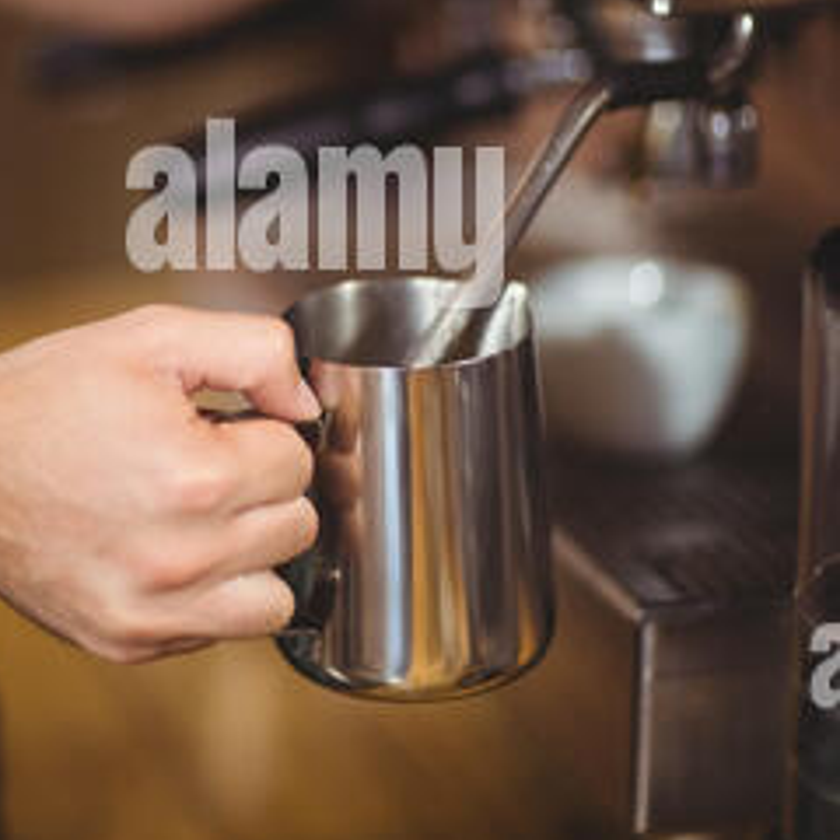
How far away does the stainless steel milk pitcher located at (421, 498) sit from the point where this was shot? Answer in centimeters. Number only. 81.8
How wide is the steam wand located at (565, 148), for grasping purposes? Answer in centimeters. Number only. 0.9
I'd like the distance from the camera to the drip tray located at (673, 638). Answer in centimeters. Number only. 94.1
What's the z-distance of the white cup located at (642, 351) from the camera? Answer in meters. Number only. 1.047
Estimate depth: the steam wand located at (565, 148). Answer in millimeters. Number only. 841
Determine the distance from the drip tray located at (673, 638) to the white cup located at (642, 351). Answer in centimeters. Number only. 13.8
